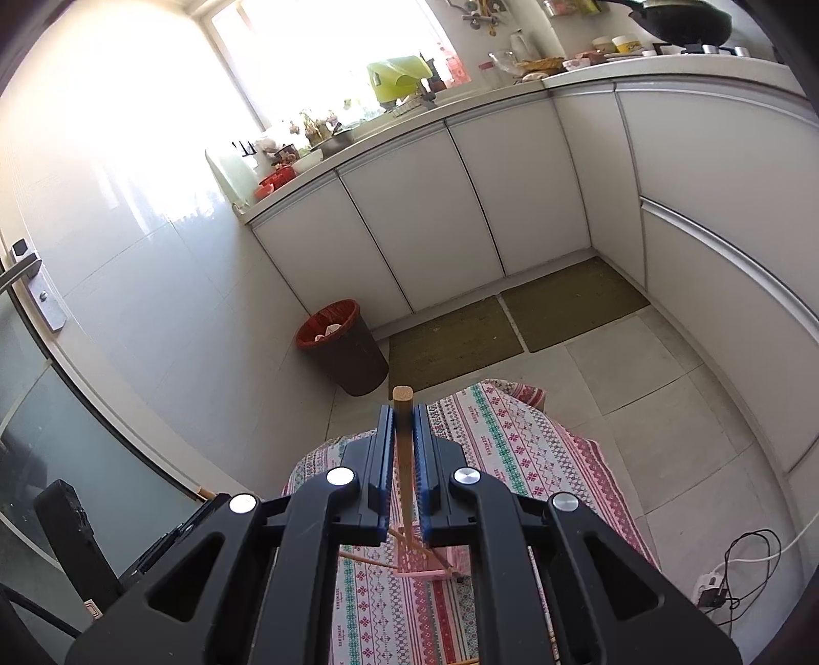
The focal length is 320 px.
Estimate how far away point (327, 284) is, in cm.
121.0
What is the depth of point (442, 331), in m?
1.26
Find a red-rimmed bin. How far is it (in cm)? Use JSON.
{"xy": [348, 354], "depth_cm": 107.0}
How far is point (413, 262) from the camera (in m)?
1.16
